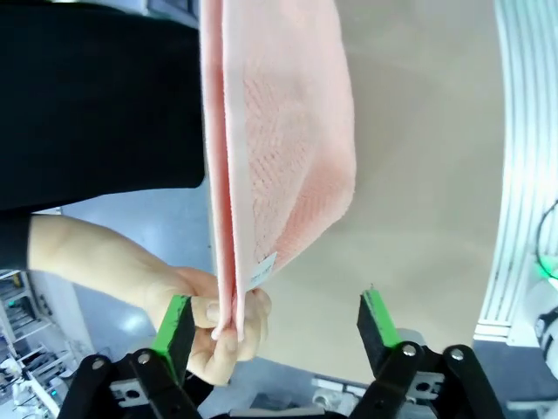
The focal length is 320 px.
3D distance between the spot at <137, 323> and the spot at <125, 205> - 1.04 m.
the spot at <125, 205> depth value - 2.16 m.
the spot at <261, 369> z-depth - 1.98 m.
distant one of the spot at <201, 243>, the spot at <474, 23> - The spot at <201, 243>.
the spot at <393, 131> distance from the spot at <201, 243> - 1.60 m.
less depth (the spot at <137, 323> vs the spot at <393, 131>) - The spot at <393, 131>.
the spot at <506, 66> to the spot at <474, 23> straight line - 0.18 m.
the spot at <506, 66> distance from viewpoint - 0.49 m.
